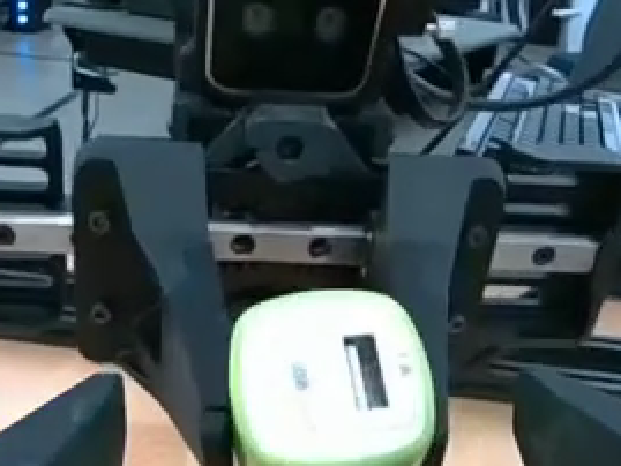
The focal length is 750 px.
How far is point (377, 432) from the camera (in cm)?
10.3
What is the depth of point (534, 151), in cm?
19.7
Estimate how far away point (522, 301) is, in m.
0.21
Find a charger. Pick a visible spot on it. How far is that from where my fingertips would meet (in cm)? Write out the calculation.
Where the fingertips would meet: pixel (317, 396), depth ≈ 11.0 cm
Charger: pixel (326, 365), depth ≈ 10.9 cm
Forward = object depth - fingertip depth = 10.9 - 11.0 = -0.1 cm
Right of the fingertips ≈ 0.1 cm
Down from the fingertips ≈ -0.5 cm
Total distance = sqrt(forward^2 + right^2 + down^2) = sqrt((-0.1)^2 + 0.1^2 + (-0.5)^2) = 0.5 cm
